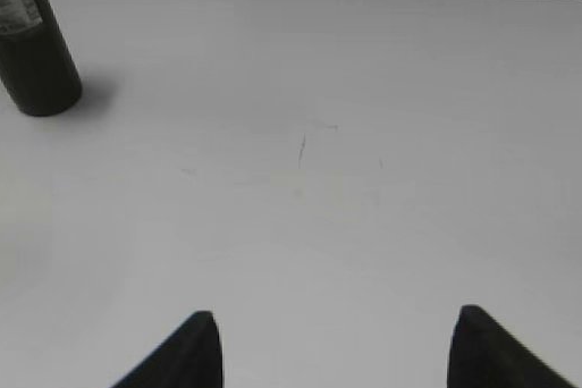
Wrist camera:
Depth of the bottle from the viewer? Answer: 16.8 inches
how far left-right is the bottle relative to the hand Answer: Left: 9.3 inches
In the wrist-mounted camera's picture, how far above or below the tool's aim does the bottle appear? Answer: Up: 1.5 inches
